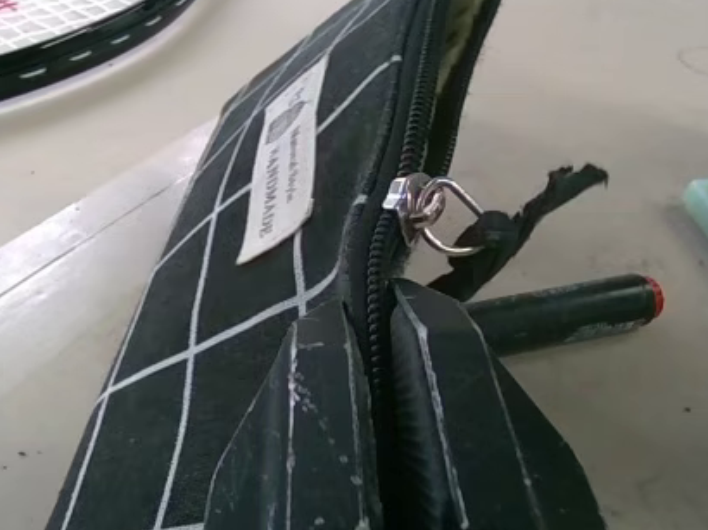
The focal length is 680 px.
Q: For my depth test, please say which of the point at <164, 282> and the point at <230, 302> is the farther object. Use a full sentence.
A: Of the point at <164, 282> and the point at <230, 302>, the one farther from the camera is the point at <164, 282>.
Q: Report the point-to-point distance between the point at <230, 302> and the point at <197, 35>. Round it. Use a full sentence.
A: The segment joining the point at <230, 302> and the point at <197, 35> has a length of 27 cm.
Q: What's the depth to the point at <107, 358>? Round it. Use a full sentence.
A: The point at <107, 358> sits 20 cm from the camera.
Q: Let me check the distance from the point at <107, 358> to the point at <164, 282>. Round it. Use a full sentence.
A: The real-world distance between the point at <107, 358> and the point at <164, 282> is approximately 3 cm.
Q: how far the point at <45, 78> from the point at <161, 434>
Round it. Use a full sentence.
A: The real-world distance between the point at <45, 78> and the point at <161, 434> is approximately 23 cm.
Q: Less than 8 cm between the lens and the point at <161, 434>?
A: nope
